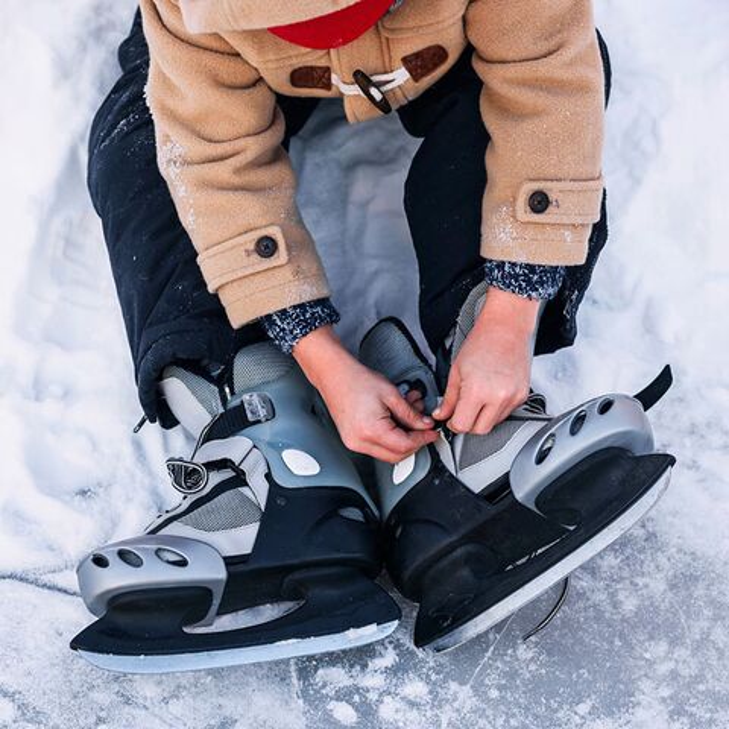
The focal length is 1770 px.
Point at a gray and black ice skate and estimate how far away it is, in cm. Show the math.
Pixel: (506, 497)
Opposite edges: (388, 555), (667, 388)
Size in pixels = √((667 − 388)² + (555 − 388)²) = 325 px
Physical size ≈ 28.7 cm
Distance = focal length × physical size ÷ size in pixels = 1770 × 28.7 ÷ 325 = 156.3 cm
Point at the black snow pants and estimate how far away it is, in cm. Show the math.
Pixel: (175, 268)
Opposite edges: (107, 231), (603, 208)
Size in pixels = √((603 − 107)² + (231 − 208)²) = 497 px
Physical size ≈ 48.1 cm
Distance = focal length × physical size ÷ size in pixels = 1770 × 48.1 ÷ 497 = 171.3 cm
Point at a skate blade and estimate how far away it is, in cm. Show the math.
Pixel: (239, 653)
Opposite edges: (90, 662), (397, 626)
Size in pixels = √((397 − 90)² + (662 − 626)²) = 309 px
Physical size ≈ 26.6 cm
Distance = focal length × physical size ÷ size in pixels = 1770 × 26.6 ÷ 309 = 152.4 cm
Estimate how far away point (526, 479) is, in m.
1.55
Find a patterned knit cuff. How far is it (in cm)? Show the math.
Pixel: (526, 278)
Opposite edges: (485, 272), (561, 284)
Size in pixels = √((561 − 485)² + (284 − 272)²) = 77 px
Physical size ≈ 7.0 cm
Distance = focal length × physical size ÷ size in pixels = 1770 × 7.0 ÷ 77 = 160.9 cm
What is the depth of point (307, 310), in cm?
163.6
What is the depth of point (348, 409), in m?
1.61
